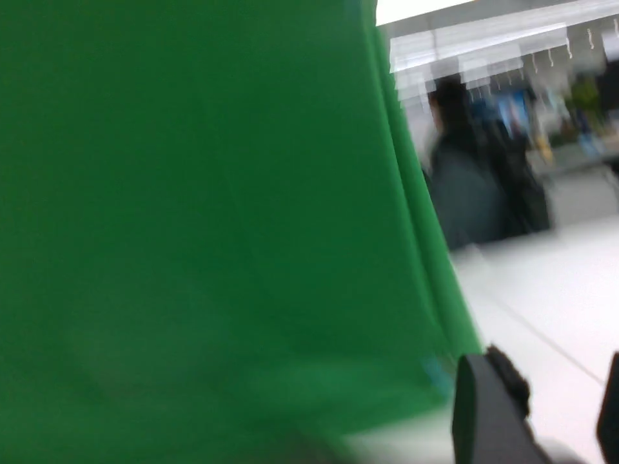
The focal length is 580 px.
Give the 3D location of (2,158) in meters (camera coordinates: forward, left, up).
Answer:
(0.533, 0.275, 0.066)

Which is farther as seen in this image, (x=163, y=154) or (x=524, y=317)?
(x=524, y=317)

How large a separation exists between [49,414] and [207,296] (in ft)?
0.679

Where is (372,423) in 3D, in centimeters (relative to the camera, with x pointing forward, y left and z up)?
(62.3, -6.7, -20.6)

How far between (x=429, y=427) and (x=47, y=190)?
450 millimetres

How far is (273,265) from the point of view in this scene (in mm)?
576

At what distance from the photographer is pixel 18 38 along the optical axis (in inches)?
19.79

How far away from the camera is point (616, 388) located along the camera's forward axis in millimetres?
114

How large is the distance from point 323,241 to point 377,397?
185mm

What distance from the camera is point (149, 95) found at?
52.3 centimetres

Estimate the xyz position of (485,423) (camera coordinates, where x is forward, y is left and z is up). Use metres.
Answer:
(0.090, -0.027, -0.030)

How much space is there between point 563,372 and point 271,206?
37.5 centimetres

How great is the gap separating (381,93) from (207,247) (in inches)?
8.65

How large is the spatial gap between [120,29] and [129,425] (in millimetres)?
390

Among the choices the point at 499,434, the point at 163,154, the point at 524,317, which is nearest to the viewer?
the point at 499,434

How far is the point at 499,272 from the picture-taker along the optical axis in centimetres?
102.8

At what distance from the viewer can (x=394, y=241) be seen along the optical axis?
0.575 metres

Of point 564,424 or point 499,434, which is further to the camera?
point 564,424

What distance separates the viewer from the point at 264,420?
0.619 meters

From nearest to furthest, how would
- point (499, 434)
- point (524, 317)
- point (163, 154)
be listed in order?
point (499, 434) → point (163, 154) → point (524, 317)

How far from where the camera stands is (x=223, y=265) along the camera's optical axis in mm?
573

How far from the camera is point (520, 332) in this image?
2.531 ft

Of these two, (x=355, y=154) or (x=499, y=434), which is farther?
(x=355, y=154)
